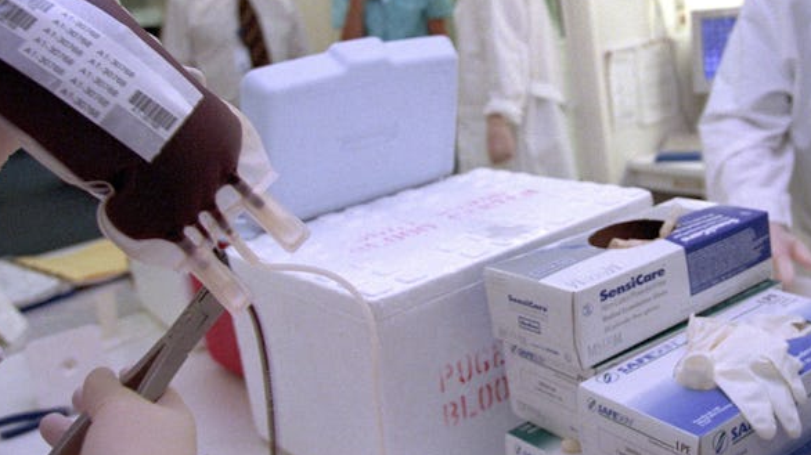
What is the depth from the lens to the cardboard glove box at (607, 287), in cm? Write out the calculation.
Opposite edges: (494, 334), (770, 238)
Physical size across the view ≈ 28.6 cm
Size in pixels = √((770 - 494)² + (334 - 238)²) = 292 px
Focal length ≈ 860 px
Distance from the camera = focal length × physical size / size in pixels = 860 × 28.6 / 292 = 84.2 cm
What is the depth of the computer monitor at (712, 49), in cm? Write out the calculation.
Opposite edges: (703, 10), (706, 94)
Physical size across the view ≈ 30.6 cm
Size in pixels = √((706 - 703)² + (94 - 10)²) = 84 px
Distance from the camera = focal length × physical size / size in pixels = 860 × 30.6 / 84 = 313.3 cm
